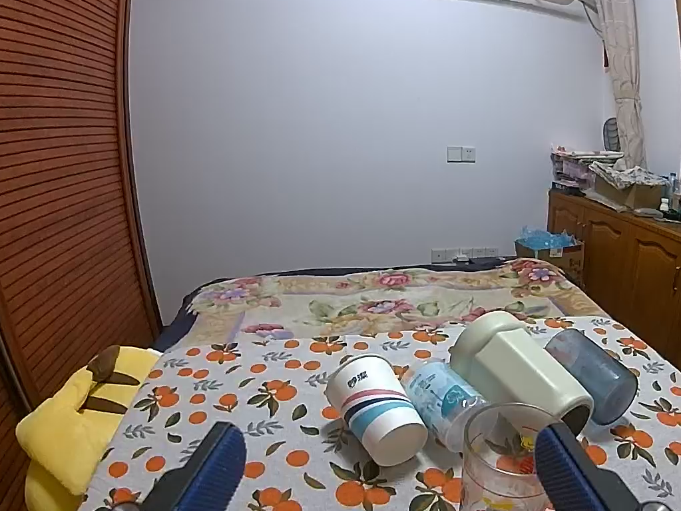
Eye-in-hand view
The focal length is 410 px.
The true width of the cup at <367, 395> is 0.057 meters.
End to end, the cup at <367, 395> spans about 0.103 meters.
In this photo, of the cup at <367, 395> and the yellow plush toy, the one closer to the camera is the cup.
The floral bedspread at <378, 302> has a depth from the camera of 1.335 meters.
